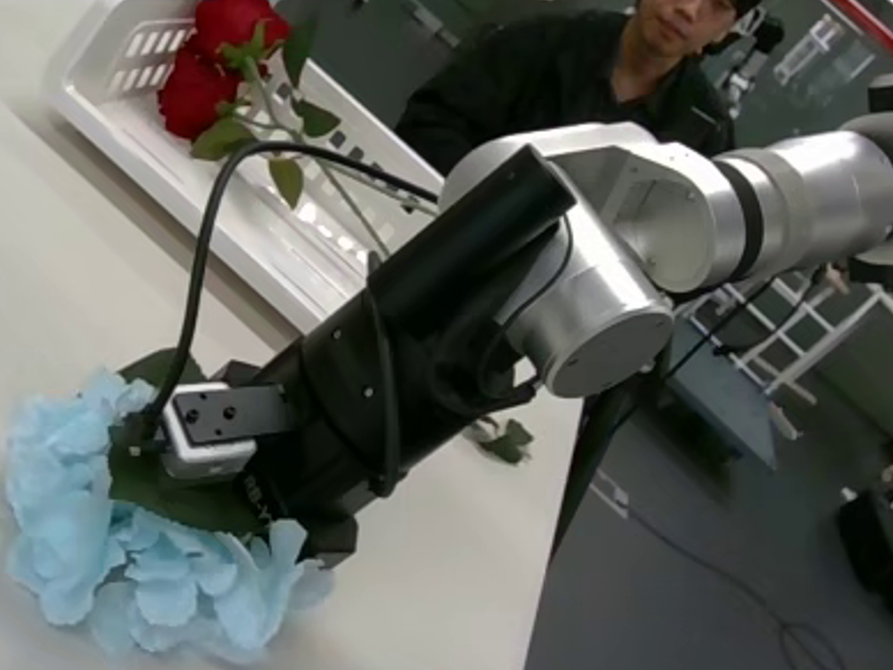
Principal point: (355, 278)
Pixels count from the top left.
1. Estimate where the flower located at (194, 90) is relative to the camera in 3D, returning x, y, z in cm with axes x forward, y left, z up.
(82.8, 14.8, 17.3)
